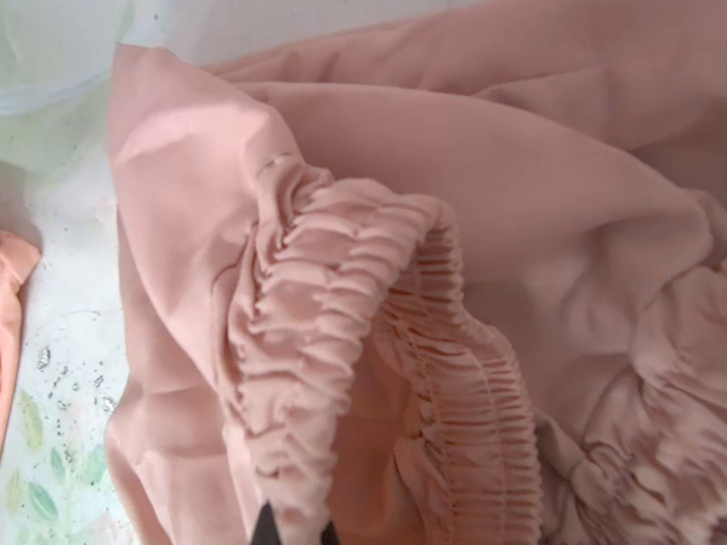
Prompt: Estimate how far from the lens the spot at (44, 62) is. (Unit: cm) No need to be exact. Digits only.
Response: 31

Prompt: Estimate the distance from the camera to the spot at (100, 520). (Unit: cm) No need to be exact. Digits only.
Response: 30

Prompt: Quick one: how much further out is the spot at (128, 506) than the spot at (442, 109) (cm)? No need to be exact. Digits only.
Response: 4

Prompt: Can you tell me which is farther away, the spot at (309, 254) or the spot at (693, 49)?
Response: spot at (693, 49)

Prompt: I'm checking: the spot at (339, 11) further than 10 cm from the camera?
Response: yes

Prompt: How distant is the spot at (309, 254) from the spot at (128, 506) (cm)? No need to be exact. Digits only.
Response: 18

